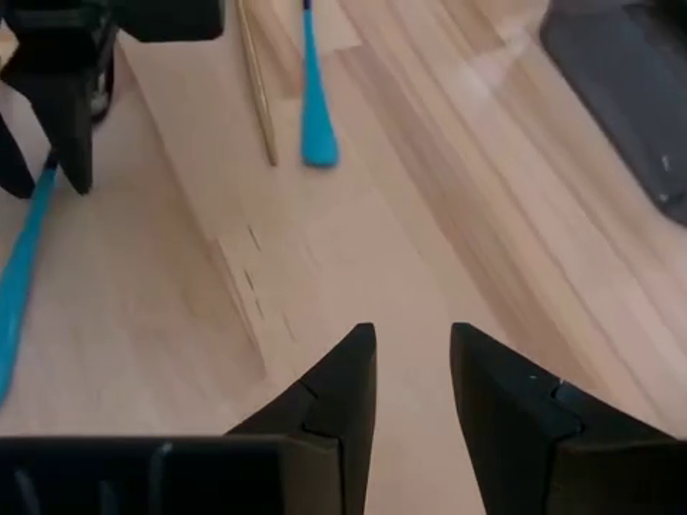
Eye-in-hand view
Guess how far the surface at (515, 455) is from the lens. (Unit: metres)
0.070 m.
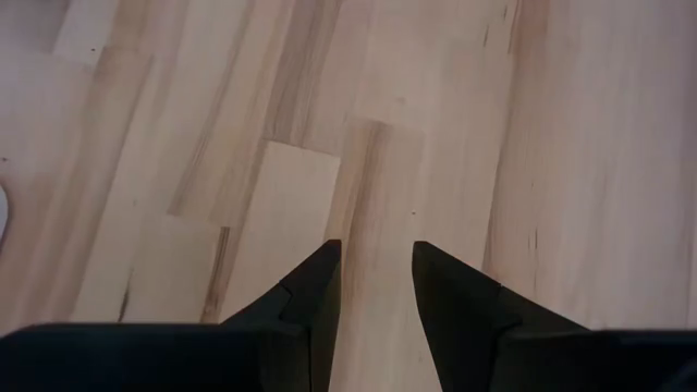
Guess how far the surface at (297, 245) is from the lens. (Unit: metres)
0.190 m.
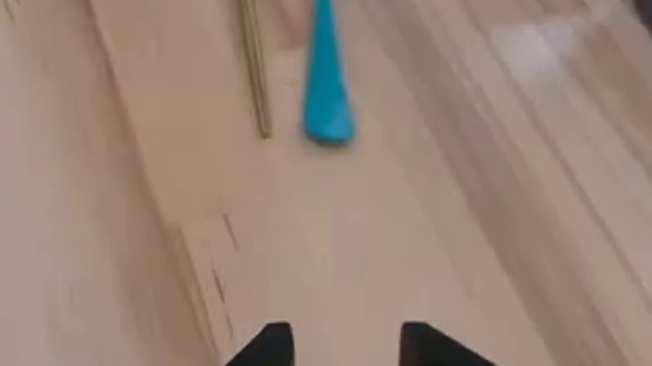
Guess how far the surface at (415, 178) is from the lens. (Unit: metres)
0.258 m.
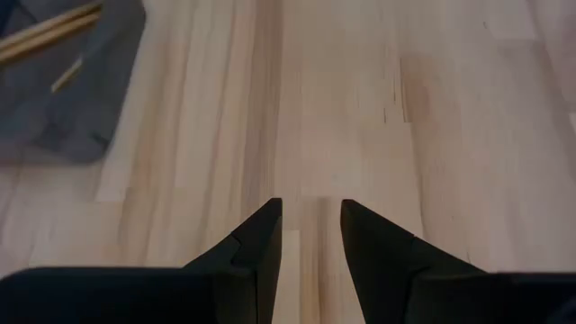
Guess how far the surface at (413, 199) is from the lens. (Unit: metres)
0.227 m.
